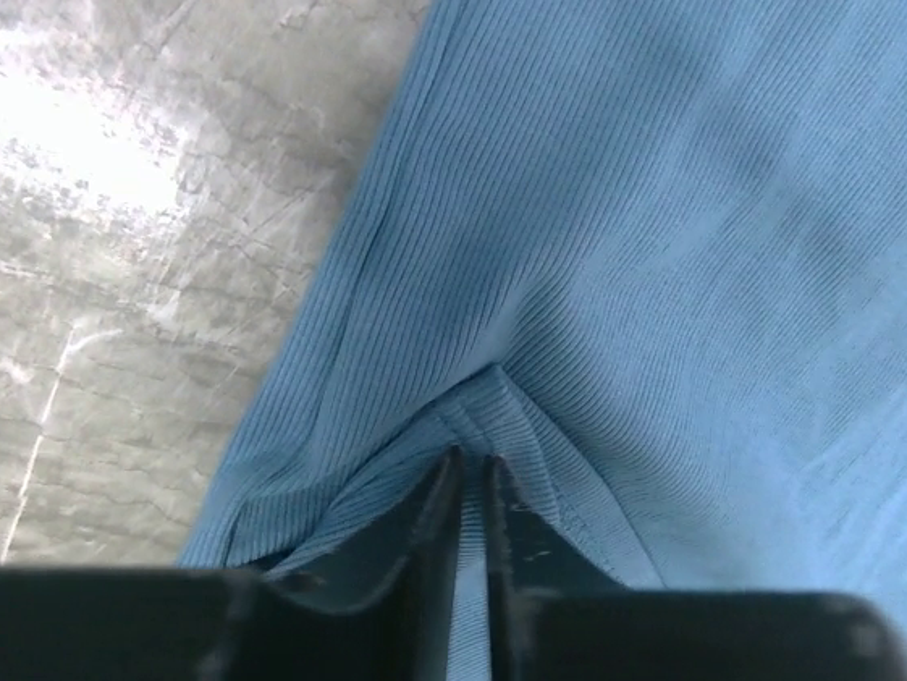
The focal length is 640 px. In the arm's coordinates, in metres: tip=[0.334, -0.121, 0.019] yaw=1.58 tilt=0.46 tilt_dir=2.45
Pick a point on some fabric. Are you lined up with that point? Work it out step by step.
Fabric: at (678, 254)
Going straight down, the gripper lands at: (467, 456)
Gap right in the picture ~ 0.050 m
Gap up in the picture ~ 0.046 m
Picture right, in the arm's axes = (cos(yaw), sin(yaw)) = (cos(1.58), sin(1.58)) = (-0.009, 1.000)
Picture up, in the arm's axes = (-sin(yaw), cos(yaw)) = (-1.000, -0.009)
Move = gap right * picture right + gap up * picture up = 0.050 * (-0.009, 1.000) + 0.046 * (-1.000, -0.009) = (-0.046, 0.050) m
Target = tip + move = (0.334, -0.121) + (-0.046, 0.050) = (0.288, -0.071) m
Distance to move = sqrt((-0.046)**2 + 0.050**2) = 0.068 m
Lined up (within 0.02 m)? 0.068 >= 0.02, so no
